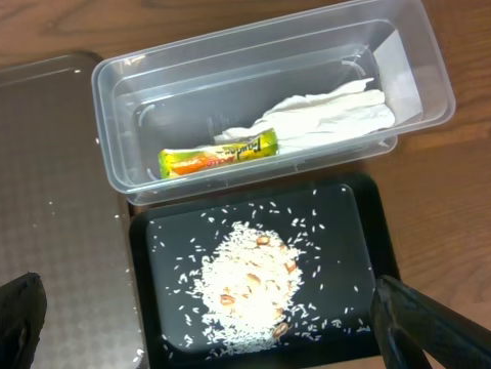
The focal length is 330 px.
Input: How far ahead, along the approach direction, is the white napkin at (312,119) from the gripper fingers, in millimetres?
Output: roughly 299 mm
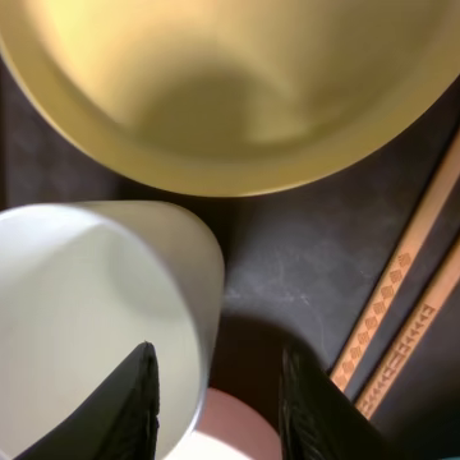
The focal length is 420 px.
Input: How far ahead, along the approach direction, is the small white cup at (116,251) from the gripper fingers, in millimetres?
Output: roughly 86 mm
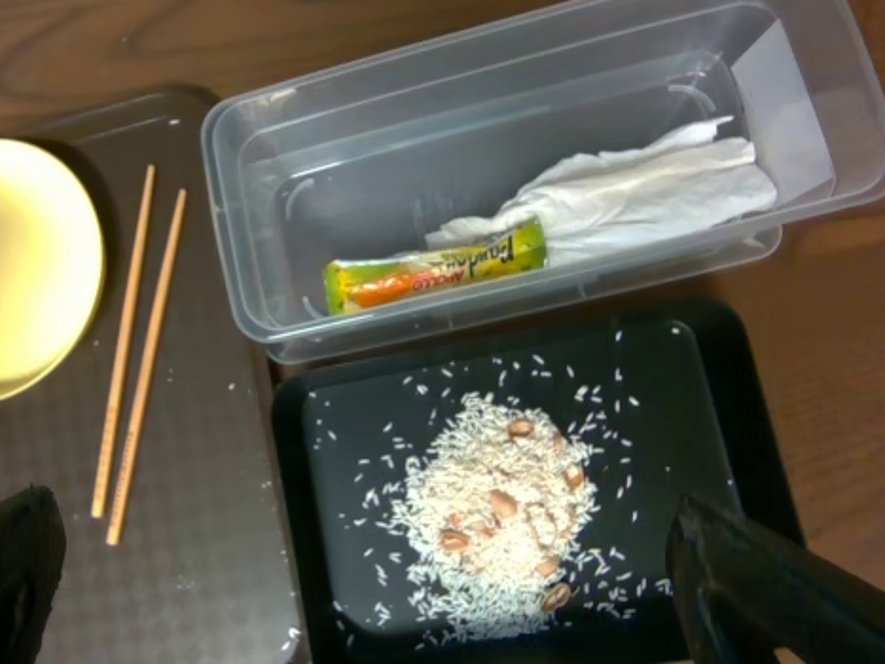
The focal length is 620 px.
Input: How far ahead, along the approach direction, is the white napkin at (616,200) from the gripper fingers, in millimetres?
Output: roughly 289 mm
